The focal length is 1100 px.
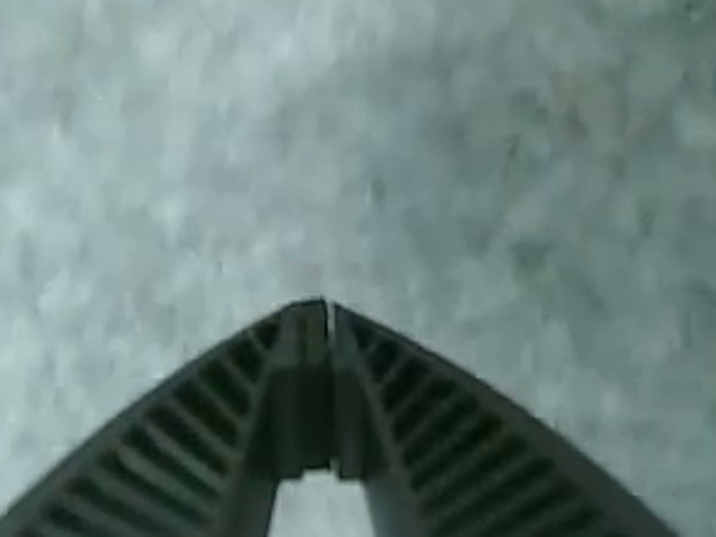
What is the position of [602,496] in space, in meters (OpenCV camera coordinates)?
(0.021, 0.019, 0.097)

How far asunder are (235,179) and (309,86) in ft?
0.063

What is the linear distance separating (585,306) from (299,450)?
2.22 inches

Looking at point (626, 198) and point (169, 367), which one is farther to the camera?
point (169, 367)

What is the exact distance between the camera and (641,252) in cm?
15.9

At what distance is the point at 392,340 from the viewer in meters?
0.124

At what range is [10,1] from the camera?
18.9 cm

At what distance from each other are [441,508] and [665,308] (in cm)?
7.1

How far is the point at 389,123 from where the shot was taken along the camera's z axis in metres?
0.170

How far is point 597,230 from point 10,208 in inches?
3.87

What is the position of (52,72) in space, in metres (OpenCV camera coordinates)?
(-0.052, -0.033, 0.187)

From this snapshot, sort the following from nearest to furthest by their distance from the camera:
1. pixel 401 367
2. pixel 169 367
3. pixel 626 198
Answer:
pixel 401 367 → pixel 626 198 → pixel 169 367

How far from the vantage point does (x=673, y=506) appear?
0.158 m

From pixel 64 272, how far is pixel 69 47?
1.49 inches

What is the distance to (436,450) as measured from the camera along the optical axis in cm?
10.7

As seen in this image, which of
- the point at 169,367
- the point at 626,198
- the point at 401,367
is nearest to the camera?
the point at 401,367

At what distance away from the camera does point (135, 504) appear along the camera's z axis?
0.100m

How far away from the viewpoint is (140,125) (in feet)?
0.598

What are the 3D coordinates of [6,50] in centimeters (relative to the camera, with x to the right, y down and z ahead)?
(-6.1, -3.8, 18.9)

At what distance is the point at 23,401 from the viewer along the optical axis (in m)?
0.189

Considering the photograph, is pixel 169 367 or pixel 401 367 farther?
pixel 169 367

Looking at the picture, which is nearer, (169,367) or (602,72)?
(602,72)

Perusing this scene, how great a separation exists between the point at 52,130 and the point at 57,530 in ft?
0.342
